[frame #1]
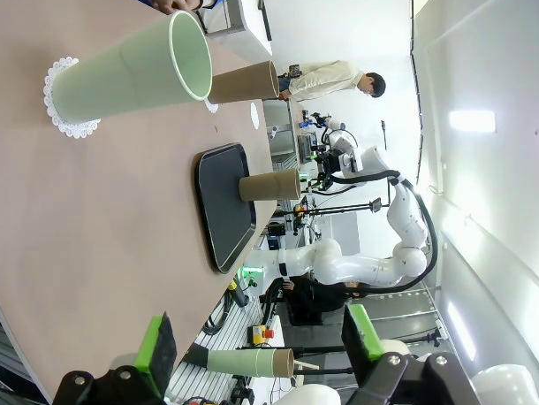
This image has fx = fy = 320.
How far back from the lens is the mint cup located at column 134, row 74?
I'd say 24 centimeters.
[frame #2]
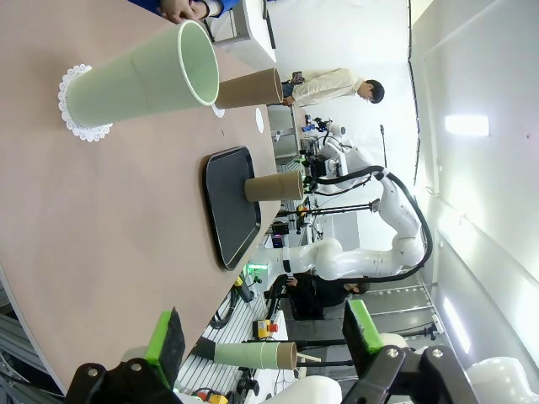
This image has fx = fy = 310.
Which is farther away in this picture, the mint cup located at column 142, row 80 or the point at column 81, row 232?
That would be the point at column 81, row 232.
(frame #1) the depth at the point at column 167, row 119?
Approximately 52 centimeters.
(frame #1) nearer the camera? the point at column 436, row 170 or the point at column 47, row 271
Going with the point at column 47, row 271.
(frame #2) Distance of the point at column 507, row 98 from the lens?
I'd estimate 180 centimeters.
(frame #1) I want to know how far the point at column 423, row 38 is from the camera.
About 325 centimeters from the camera.
